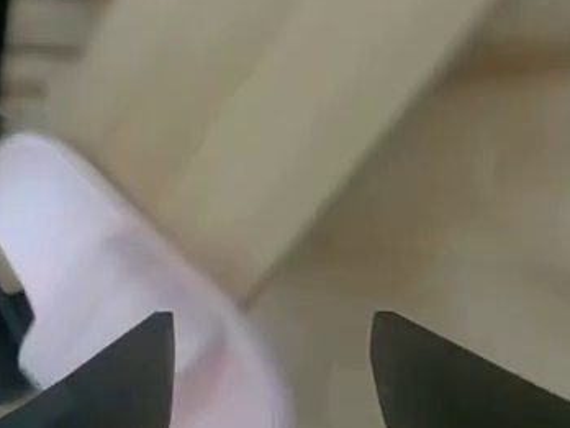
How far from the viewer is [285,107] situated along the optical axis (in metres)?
0.265

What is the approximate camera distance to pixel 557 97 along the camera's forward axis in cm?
34.2

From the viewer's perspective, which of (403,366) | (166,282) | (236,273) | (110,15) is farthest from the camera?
(110,15)

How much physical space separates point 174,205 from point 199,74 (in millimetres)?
73

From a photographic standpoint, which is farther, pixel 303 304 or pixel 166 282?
pixel 303 304

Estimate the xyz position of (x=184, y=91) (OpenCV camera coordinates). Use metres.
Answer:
(-0.057, -0.069, 0.297)

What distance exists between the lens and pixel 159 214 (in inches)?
11.78

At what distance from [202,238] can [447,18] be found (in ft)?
0.508

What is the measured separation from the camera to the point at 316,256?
1.344 ft

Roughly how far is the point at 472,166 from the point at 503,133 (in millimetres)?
27

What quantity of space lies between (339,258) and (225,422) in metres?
0.189

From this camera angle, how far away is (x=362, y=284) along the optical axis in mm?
391

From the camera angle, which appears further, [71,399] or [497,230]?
[497,230]

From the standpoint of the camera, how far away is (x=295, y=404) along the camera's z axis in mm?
408

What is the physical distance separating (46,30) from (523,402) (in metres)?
0.649

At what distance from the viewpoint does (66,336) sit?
0.250 m

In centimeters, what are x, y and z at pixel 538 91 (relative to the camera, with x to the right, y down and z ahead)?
(15.4, -7.5, 34.7)

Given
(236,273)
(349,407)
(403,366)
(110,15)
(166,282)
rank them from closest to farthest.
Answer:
(403,366) → (166,282) → (236,273) → (110,15) → (349,407)

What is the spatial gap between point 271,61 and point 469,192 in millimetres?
167

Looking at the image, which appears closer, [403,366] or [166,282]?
[403,366]

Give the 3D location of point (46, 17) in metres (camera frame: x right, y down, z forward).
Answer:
(-0.275, -0.226, 0.595)

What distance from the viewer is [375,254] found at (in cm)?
38.8

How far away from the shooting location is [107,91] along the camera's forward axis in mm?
327
